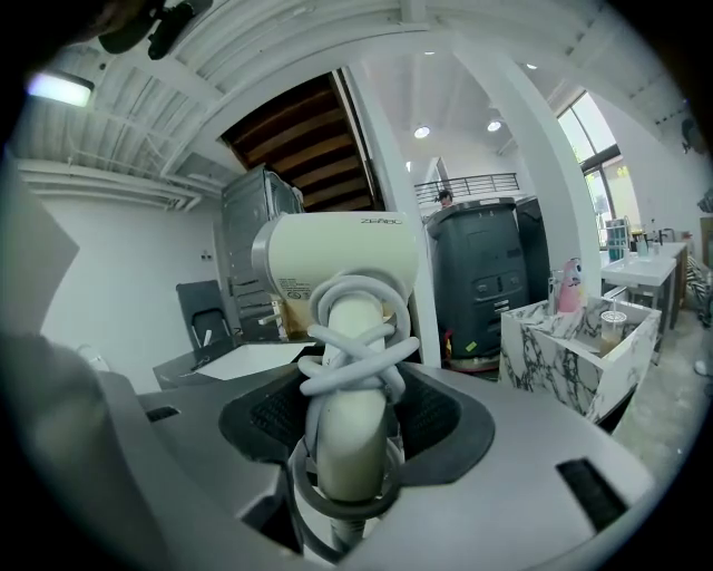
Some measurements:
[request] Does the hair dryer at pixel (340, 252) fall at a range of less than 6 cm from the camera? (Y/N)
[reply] N.
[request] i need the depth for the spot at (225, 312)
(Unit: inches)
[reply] 84.5 in.
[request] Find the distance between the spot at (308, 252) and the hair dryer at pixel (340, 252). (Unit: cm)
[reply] 2.0 cm.
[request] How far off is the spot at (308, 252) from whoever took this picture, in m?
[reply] 0.097 m.
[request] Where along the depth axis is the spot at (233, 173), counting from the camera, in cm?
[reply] 171.8 cm.
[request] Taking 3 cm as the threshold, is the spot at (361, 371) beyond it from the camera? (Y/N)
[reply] Y.
